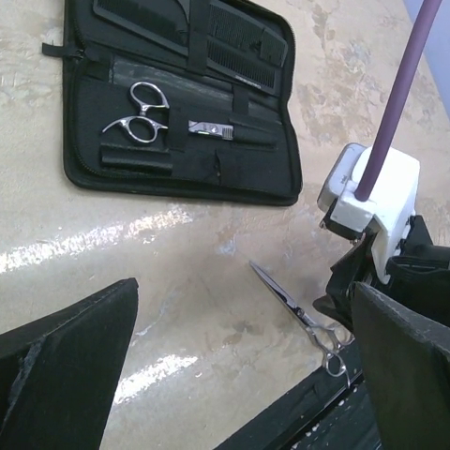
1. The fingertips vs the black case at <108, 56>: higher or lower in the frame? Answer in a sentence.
In the frame, the fingertips appear lower than the black case at <108, 56>.
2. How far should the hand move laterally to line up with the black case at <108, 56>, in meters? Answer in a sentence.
Lining my fingers up with the black case at <108, 56> takes a sideways move of 0.113 meters left.
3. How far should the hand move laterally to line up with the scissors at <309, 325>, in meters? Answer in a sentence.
Lining my fingers up with the scissors at <309, 325> takes a sideways move of 0.055 meters right.
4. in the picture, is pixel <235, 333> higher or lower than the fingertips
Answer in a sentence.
Pixel <235, 333> is lower in the picture.
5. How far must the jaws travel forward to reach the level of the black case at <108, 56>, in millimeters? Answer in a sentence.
The approach depth from the fingertips to the black case at <108, 56> is about 213 millimeters.
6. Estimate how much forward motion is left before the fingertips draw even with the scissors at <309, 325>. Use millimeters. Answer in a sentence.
Ignoring sideways offset, the scissors at <309, 325> is ahead of the fingertips along the gripper's axis by 87 millimeters.
